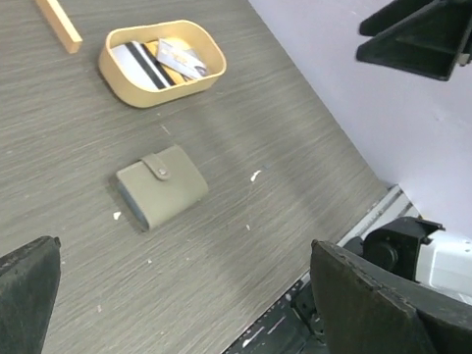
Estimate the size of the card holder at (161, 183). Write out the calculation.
Real size ≈ 7.6 cm
Edge pixels: (144, 157), (179, 213)
Apparent size = √((179 - 144)² + (213 - 157)²) = 66 px
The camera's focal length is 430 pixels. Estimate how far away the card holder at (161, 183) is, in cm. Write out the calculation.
Distance = focal length · real size / apparent size = 430 · 7.6 / 66 = 49.5 cm
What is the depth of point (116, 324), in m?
0.420
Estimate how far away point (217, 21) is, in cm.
73.9
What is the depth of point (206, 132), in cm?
60.3
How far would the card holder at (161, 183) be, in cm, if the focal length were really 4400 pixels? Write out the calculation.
Distance = focal length · real size / apparent size = 4400 · 7.6 / 66 = 506.7 cm
